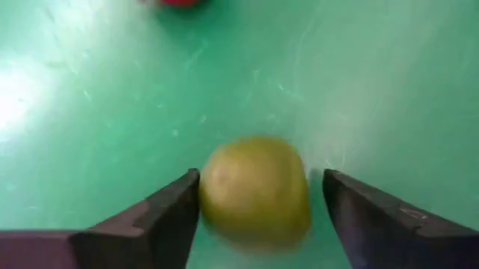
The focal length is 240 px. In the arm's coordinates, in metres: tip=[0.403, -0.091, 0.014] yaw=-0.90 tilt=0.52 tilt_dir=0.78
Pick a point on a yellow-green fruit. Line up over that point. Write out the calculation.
Yellow-green fruit: at (253, 184)
Where the gripper would land: (264, 179)
Offset right in the picture ~ -0.005 m
Offset up in the picture ~ -0.003 m
Picture right, in the arm's axes = (cos(yaw), sin(yaw)) = (cos(-0.90), sin(-0.90)) = (0.622, -0.783)
Picture up, in the arm's axes = (-sin(yaw), cos(yaw)) = (0.783, 0.622)
Move = offset right * picture right + offset up * picture up = -0.005 * (0.622, -0.783) + (-0.003) * (0.783, 0.622) = (-0.005, 0.002) m
Target = tip + move = (0.403, -0.091) + (-0.005, 0.002) = (0.398, -0.089) m
Length of the move = sqrt((-0.005)**2 + 0.002**2) = 0.005 m
Lined up before moving (within 0.02 m)? 0.005 < 0.02, so yes
